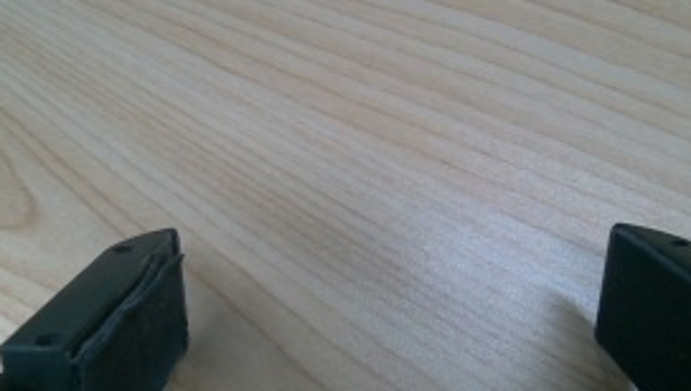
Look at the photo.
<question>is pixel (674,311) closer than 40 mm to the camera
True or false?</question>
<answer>false</answer>
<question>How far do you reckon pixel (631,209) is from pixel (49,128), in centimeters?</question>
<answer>13.2 cm</answer>
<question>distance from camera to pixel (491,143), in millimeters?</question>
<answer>126 mm</answer>
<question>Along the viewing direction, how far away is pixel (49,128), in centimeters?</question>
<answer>12.9 cm</answer>
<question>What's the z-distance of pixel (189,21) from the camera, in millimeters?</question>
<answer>147 mm</answer>
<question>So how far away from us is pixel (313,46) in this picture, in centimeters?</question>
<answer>14.1 cm</answer>
